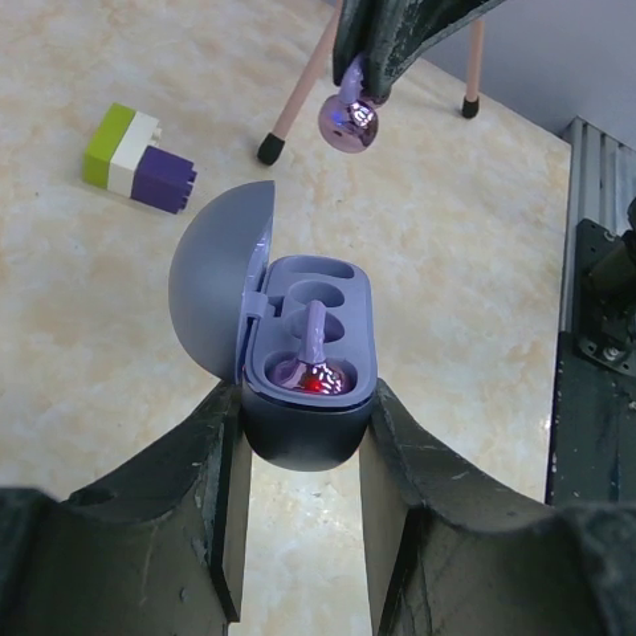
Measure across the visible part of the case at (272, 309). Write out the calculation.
Physical span ≈ 5.7 cm
Endpoints: (204, 209), (361, 437)
Span in pixels = √((361 − 204)² + (437 − 209)²) = 277 px
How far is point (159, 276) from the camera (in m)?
0.432
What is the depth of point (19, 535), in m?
0.033
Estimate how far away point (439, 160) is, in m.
0.631
